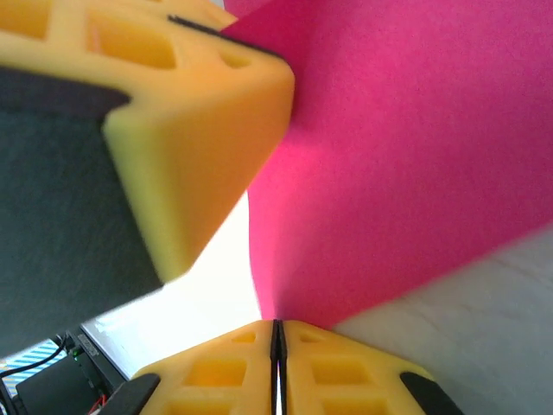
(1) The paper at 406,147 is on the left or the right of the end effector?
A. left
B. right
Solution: B
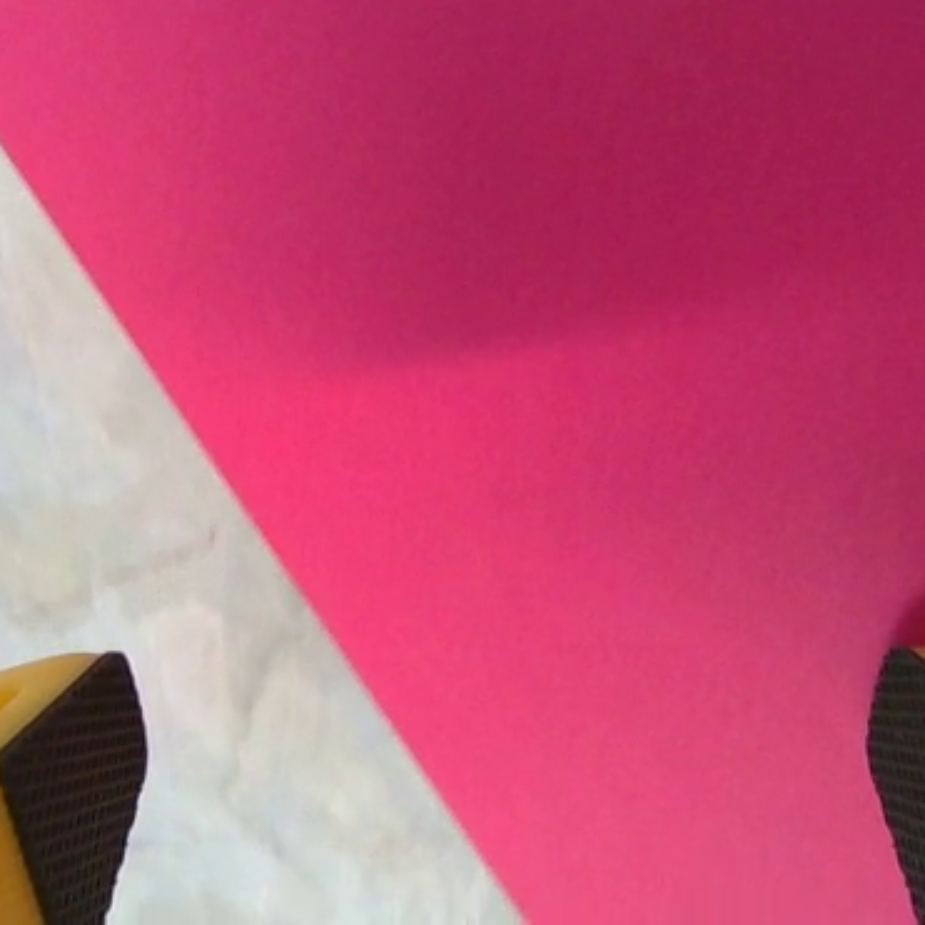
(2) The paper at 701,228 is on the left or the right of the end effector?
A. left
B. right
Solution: B
